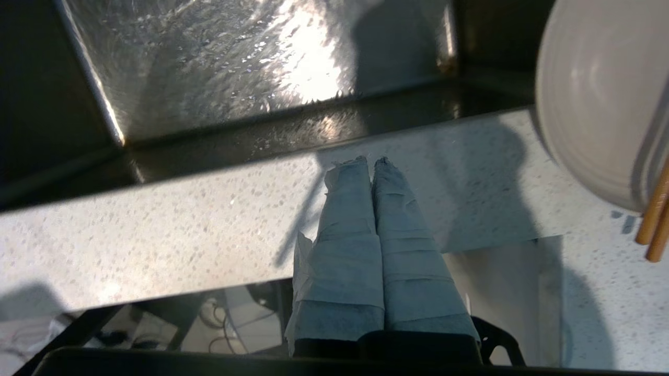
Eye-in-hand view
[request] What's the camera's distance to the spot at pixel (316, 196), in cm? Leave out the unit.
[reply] 25.3
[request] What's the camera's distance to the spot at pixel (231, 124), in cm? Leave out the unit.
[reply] 45.7
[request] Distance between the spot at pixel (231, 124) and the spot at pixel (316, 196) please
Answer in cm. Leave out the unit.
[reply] 25.8
